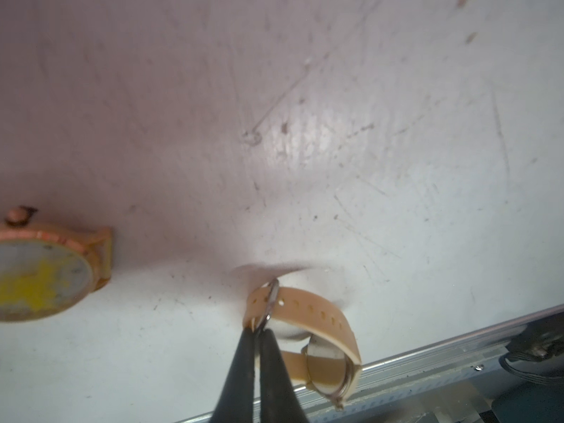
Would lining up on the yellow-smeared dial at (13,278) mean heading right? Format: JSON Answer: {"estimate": false}
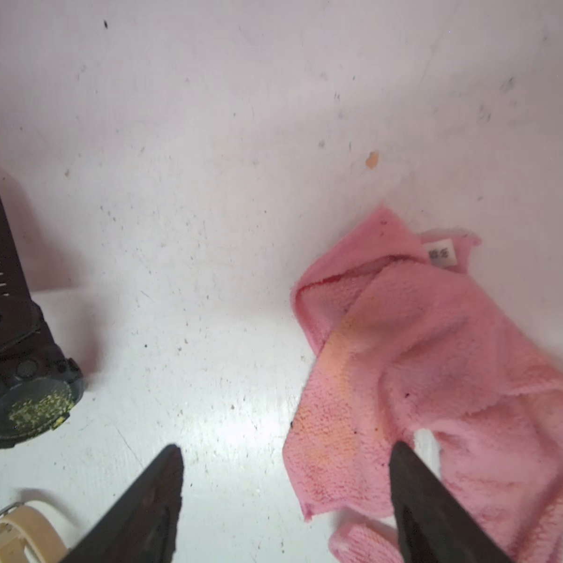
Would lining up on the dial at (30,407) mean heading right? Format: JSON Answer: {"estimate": false}
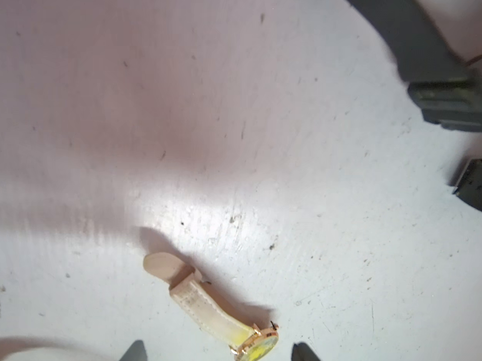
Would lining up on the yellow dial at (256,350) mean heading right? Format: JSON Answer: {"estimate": true}
